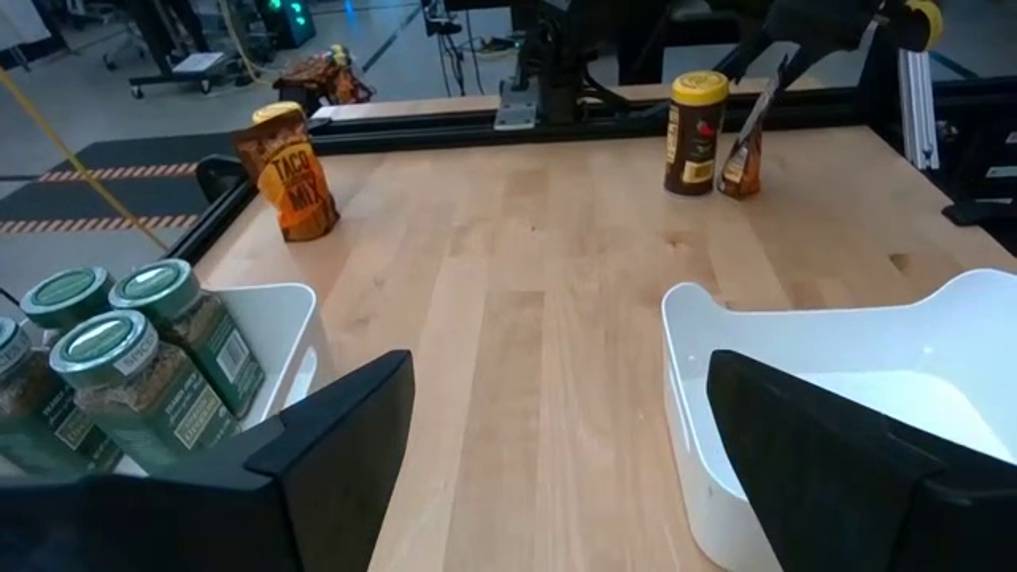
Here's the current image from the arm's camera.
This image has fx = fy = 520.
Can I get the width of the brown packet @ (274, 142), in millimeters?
60 mm
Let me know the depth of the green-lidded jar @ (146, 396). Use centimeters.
26.8 cm
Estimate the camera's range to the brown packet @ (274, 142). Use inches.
18.5 in
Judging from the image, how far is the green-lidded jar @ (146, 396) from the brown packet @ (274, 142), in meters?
0.280 m
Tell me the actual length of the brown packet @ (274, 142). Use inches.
4.6 in
